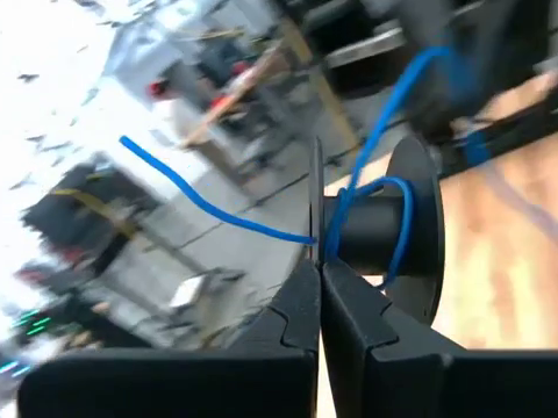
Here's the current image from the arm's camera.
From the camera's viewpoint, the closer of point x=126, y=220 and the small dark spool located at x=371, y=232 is the small dark spool located at x=371, y=232.
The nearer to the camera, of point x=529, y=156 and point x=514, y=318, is point x=514, y=318.
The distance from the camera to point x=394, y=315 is 6.9 centimetres.
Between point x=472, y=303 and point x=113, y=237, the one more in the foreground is point x=472, y=303.
